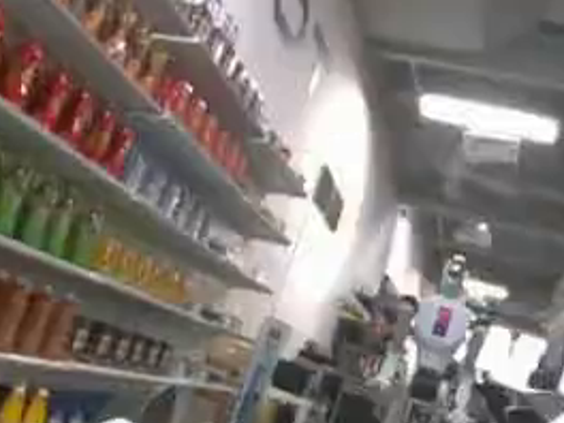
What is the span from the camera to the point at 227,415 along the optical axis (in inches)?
202.25

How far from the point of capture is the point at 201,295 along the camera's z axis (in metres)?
4.480

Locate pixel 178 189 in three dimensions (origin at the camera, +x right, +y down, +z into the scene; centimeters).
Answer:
(-50.6, -10.8, 350.2)

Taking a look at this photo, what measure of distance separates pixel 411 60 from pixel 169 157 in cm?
413.2

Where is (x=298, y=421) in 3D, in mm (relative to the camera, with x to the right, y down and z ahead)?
(140, 1807, 6031)

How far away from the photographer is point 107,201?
2.810m

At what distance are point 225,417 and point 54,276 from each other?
2914 mm

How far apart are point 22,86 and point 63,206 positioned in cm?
50.8

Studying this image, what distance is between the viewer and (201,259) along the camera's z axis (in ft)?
12.587

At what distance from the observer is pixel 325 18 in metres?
5.460

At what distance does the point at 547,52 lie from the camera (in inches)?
237.58

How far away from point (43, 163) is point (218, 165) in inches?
42.12

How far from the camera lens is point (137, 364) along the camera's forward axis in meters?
3.692

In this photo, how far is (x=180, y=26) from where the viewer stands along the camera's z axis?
2601 mm

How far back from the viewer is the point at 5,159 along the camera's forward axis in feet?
6.938

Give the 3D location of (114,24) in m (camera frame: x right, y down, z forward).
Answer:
(-0.536, -0.597, 2.299)

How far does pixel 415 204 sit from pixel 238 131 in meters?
5.292

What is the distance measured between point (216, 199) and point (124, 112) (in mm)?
1230
